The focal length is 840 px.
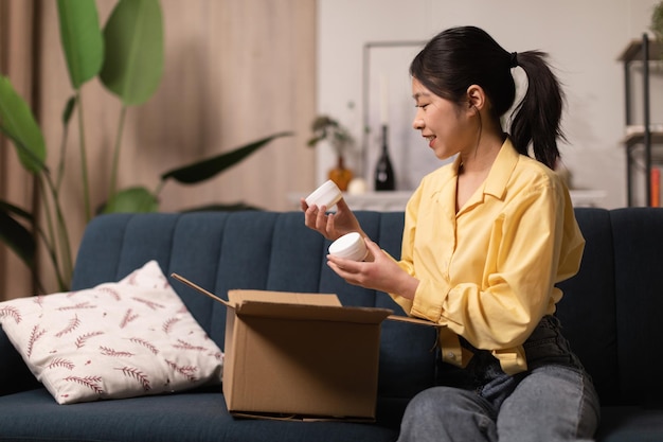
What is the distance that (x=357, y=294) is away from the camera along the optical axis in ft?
6.74

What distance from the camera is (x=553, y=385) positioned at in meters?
1.45

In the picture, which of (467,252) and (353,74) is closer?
(467,252)

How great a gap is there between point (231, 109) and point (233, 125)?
84 mm

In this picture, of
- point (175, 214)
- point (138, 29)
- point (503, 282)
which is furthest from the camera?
point (138, 29)

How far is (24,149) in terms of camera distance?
349cm

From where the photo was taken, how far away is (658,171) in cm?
379

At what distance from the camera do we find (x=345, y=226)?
1.83 meters

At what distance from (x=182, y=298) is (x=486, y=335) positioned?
947mm

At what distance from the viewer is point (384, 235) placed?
208cm

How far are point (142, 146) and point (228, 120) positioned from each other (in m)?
0.47

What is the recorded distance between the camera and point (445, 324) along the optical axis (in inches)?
59.7

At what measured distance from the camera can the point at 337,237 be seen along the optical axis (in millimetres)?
1775

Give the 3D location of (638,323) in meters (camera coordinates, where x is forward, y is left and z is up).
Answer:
(1.89, -0.70, -0.23)

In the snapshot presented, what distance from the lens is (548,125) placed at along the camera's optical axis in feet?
5.43

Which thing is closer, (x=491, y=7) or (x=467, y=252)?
(x=467, y=252)

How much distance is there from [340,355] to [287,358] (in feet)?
0.34

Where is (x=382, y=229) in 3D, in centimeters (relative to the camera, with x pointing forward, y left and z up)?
(208, -13, -2)

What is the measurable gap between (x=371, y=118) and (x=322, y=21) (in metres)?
0.56

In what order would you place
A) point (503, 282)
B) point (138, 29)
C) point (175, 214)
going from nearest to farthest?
1. point (503, 282)
2. point (175, 214)
3. point (138, 29)

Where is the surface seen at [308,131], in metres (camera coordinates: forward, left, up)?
(4.29, 0.12, 0.46)

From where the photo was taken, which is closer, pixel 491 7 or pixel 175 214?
pixel 175 214

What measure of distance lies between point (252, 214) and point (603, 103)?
97.5 inches
